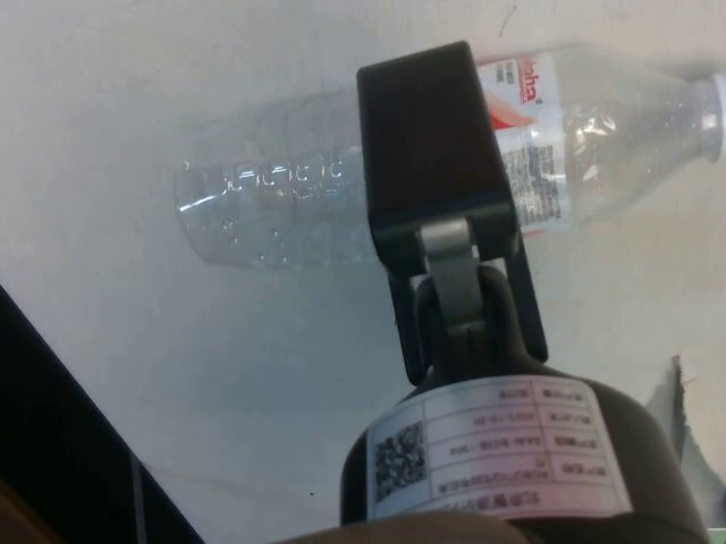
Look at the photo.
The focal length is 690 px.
Query: Looking at this photo, would you say the label at [523, 143] is nearer to the camera than the point at [28, 303]?
Result: yes
Query: Looking at this photo, would you say the point at [276, 459] is nearer to the camera than the point at [379, 376]?
Result: no
Query: Looking at this photo, would you say the point at [694, 316] is nearer to the camera than the point at [398, 190]?
Result: no
Query: Looking at this photo, would you say the point at [666, 370] is nearer to the camera than the point at [112, 105]?
Result: no
